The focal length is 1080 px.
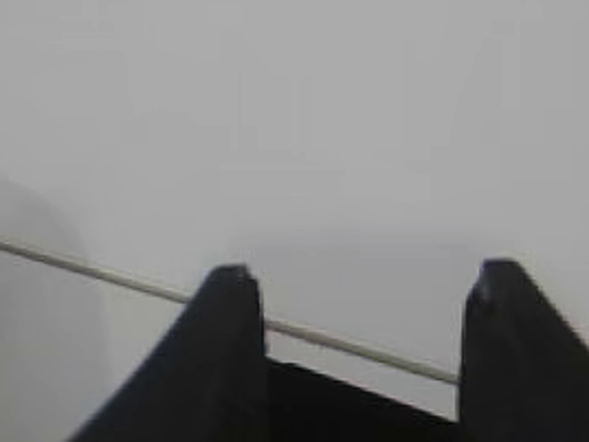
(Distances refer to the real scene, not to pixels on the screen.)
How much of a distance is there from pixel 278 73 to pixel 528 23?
8.9cm

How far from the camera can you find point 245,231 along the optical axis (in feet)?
1.077

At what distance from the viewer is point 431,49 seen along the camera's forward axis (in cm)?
36.5

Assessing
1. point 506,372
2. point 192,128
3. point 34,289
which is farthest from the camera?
point 192,128

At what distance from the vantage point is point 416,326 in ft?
0.977

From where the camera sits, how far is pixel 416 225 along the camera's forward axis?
1.045 ft

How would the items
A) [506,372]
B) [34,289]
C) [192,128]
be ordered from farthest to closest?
[192,128] → [34,289] → [506,372]

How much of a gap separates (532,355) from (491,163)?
0.782ft

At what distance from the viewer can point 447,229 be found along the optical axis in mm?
316

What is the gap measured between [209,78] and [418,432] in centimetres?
22.0

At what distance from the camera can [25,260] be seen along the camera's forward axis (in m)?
0.336

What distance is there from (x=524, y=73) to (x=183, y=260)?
126 millimetres

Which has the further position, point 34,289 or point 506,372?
point 34,289

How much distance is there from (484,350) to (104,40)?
31.4 cm

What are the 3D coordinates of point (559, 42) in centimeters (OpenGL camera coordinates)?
(9.0, 6.0, -35.7)

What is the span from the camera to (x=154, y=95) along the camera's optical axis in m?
0.372

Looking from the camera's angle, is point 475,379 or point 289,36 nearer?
point 475,379

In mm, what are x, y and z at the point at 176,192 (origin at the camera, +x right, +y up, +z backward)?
(-37, 9, -343)

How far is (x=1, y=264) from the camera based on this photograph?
13.22 inches

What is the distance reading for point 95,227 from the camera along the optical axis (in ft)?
1.113

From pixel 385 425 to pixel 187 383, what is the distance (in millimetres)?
87

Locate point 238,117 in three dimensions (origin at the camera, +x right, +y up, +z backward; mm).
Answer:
(-19, 34, -358)
